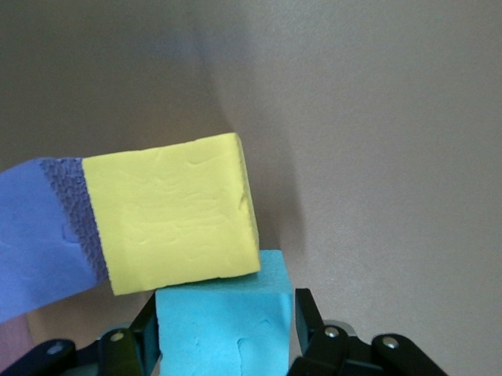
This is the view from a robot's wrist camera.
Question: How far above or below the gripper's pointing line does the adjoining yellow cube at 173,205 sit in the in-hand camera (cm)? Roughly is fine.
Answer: up 6

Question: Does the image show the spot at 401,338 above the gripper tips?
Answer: no

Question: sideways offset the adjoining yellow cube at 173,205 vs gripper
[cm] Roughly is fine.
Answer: left 2

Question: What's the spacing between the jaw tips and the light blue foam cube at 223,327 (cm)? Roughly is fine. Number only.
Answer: 4

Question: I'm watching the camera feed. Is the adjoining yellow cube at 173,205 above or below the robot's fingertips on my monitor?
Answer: above

